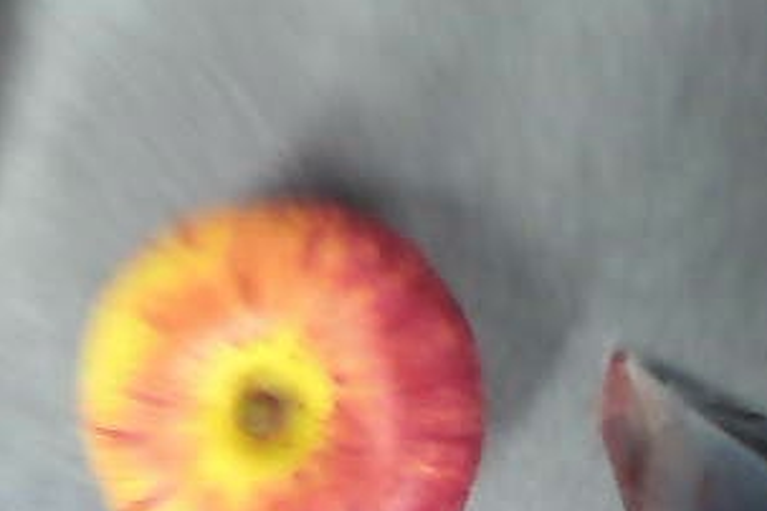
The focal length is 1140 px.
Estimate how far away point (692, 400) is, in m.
0.116
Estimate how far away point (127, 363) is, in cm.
19.1
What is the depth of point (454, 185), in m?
0.256
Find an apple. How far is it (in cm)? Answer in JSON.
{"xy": [284, 390], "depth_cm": 18.9}
